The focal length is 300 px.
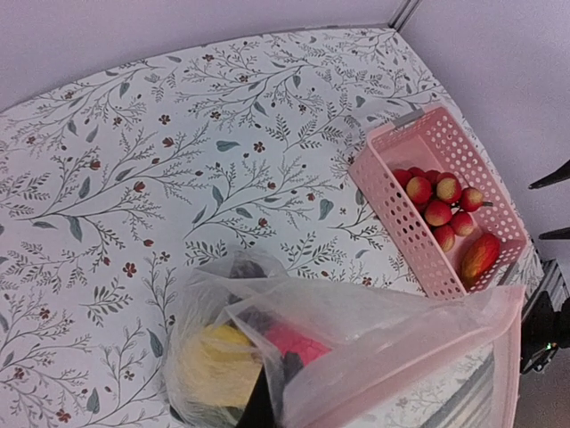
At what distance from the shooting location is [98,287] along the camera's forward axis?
0.994 ft

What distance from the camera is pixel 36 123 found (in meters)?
0.342

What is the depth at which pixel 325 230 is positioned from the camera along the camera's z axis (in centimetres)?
40.1

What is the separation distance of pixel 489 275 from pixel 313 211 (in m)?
0.309

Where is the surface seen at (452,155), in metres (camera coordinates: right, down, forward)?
(0.300, -0.096, 0.472)

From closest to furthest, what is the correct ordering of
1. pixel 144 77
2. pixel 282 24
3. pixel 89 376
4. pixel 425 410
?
pixel 89 376 → pixel 425 410 → pixel 144 77 → pixel 282 24

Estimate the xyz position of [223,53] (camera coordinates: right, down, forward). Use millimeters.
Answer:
(-102, -270, 469)

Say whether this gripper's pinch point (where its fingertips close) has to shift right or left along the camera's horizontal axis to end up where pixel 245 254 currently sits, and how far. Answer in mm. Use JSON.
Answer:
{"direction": "left", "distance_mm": 45}

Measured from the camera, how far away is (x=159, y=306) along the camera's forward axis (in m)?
0.317

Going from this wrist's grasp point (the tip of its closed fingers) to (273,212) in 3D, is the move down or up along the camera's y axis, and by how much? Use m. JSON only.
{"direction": "up", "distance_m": 0.048}

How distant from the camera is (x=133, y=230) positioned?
13.27 inches

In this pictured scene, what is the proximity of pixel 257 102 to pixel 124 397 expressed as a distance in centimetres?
44.0

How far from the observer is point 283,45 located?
512mm

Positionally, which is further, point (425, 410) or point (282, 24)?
point (282, 24)

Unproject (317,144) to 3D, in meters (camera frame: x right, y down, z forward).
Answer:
(0.053, -0.099, 0.447)

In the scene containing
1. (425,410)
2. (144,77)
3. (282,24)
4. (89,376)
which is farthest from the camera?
(282,24)

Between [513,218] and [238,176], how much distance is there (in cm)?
45.2

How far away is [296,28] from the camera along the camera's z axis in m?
0.555

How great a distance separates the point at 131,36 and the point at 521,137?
798mm

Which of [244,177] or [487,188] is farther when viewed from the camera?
[487,188]

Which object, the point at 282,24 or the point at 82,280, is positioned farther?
the point at 282,24

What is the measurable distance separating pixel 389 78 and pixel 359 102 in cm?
12.6

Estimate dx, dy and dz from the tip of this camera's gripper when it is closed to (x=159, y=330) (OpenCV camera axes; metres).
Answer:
(-0.139, 0.084, 0.213)

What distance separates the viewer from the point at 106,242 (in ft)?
1.062

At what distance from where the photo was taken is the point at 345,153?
0.454 meters

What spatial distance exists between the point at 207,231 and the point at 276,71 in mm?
298

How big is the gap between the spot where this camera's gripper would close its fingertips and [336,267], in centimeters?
30.2
